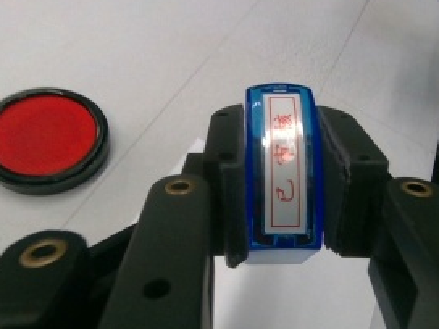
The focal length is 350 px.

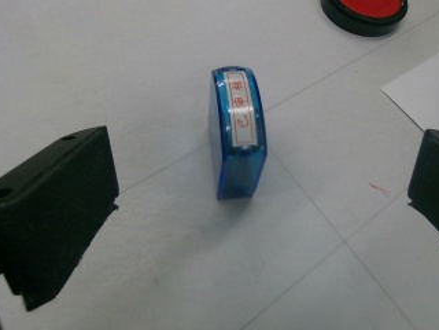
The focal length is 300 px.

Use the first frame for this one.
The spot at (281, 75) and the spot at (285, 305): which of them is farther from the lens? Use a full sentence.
Comparing the spot at (285, 305) and the spot at (281, 75), the more distant object is the spot at (281, 75).

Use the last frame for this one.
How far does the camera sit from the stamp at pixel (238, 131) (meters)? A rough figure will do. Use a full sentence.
From where the picture was taken, the stamp at pixel (238, 131) is about 0.12 m away.

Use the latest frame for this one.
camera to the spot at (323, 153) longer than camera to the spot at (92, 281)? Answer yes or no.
Yes

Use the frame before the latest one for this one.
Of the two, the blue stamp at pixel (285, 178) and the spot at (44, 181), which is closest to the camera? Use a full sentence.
Between the spot at (44, 181) and the blue stamp at pixel (285, 178), the nearer to the camera turns out to be the blue stamp at pixel (285, 178).

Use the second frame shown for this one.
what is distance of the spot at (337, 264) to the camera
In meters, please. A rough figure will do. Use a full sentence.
Seen from the camera, the spot at (337, 264) lies at a depth of 0.15 m.

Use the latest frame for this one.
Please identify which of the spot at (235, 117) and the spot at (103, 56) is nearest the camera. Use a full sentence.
Measured from the camera, the closer of the spot at (235, 117) and the spot at (103, 56) is the spot at (235, 117).

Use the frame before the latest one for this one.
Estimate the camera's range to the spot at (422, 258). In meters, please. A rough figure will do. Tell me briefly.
The spot at (422, 258) is at a depth of 0.06 m.

